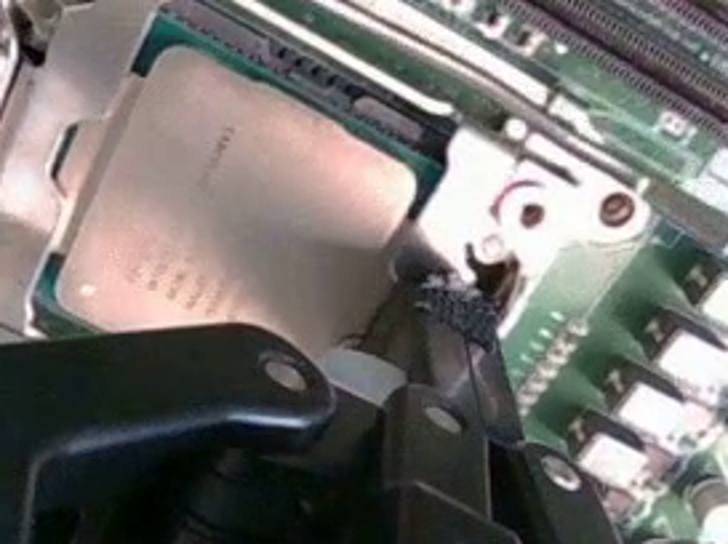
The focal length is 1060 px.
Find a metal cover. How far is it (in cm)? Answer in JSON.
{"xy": [233, 206], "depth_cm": 14.4}
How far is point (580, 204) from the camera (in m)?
0.148
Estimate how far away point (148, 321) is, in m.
0.152
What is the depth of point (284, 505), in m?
0.110
